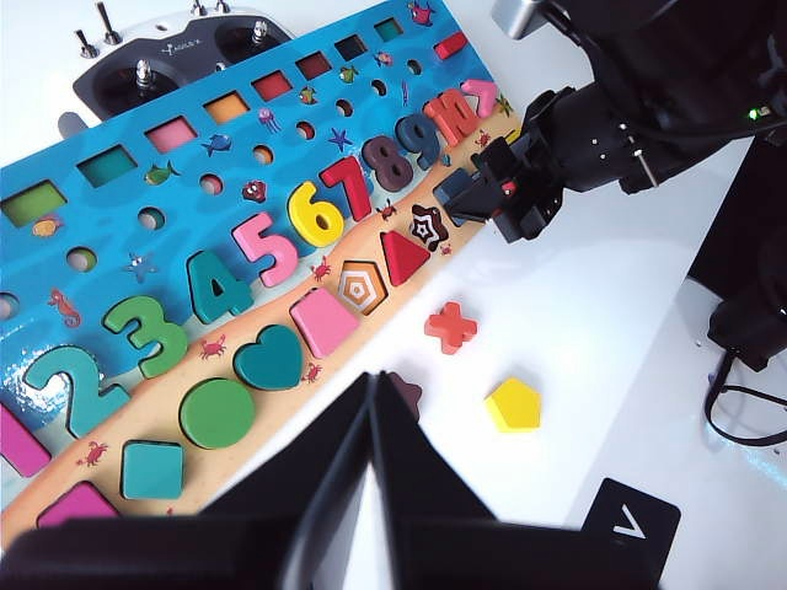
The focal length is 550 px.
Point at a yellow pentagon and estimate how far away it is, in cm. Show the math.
Pixel: (514, 402)
Edges: (503, 382), (528, 430)
Size in pixels = sqrt((528 - 503)**2 + (430 - 382)**2) = 54 px
Real size ~ 3.3 cm
Distance from the camera = focal length * real size / size in pixels = 550 * 3.3 / 54 = 33.6 cm
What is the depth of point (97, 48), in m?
0.329
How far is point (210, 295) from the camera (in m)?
0.289
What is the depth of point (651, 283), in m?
0.456
